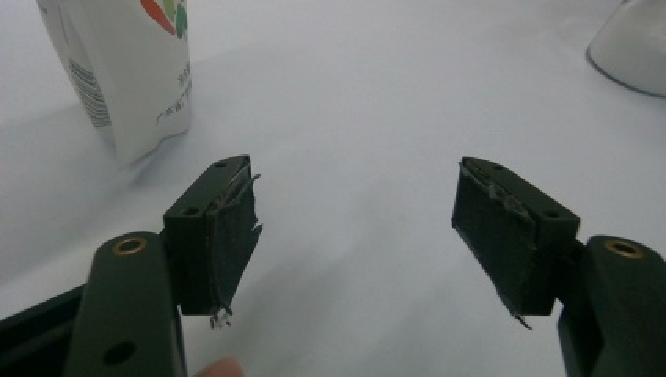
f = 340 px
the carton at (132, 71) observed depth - 12.6 centimeters
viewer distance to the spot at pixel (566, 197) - 17.6 centimeters
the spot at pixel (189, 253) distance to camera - 7.5 centimeters
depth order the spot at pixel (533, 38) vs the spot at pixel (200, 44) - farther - The spot at pixel (533, 38)
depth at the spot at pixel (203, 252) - 7.5 centimeters
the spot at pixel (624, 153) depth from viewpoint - 20.5 centimeters
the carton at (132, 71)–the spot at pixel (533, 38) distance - 30.5 centimeters
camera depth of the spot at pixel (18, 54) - 19.6 centimeters
